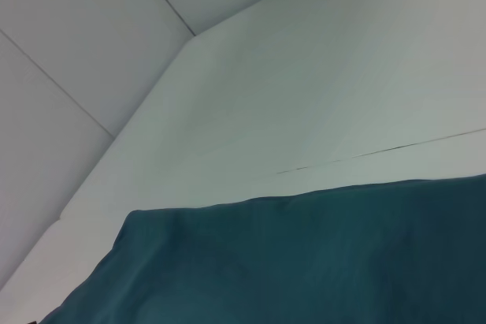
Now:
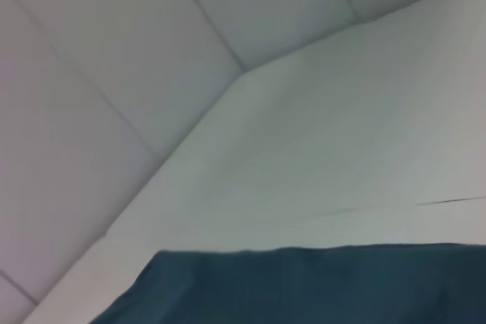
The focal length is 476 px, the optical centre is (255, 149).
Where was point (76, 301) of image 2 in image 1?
[36, 284]
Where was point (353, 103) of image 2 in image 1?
[301, 60]
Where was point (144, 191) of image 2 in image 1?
[98, 167]
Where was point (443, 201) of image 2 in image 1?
[391, 149]
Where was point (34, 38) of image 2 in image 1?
out of view
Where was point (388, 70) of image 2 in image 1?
[334, 24]
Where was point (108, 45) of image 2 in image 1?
[43, 16]
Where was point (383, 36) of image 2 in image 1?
out of view
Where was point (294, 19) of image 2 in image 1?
out of view
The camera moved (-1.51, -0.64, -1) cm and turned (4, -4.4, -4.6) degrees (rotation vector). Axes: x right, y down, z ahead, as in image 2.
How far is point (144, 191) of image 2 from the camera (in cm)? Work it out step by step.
In image 1: (98, 167)
Lens distortion: small
Without the rotation = (98, 167) rotated by (-4, 4.4, 4.6) degrees = (135, 189)
Parallax in x = 135 - 144 = -9 px, too small to triangulate
Depth: about 101.4 cm
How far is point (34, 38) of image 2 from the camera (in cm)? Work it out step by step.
In image 1: out of view, so can't triangulate
Depth: about 93.3 cm
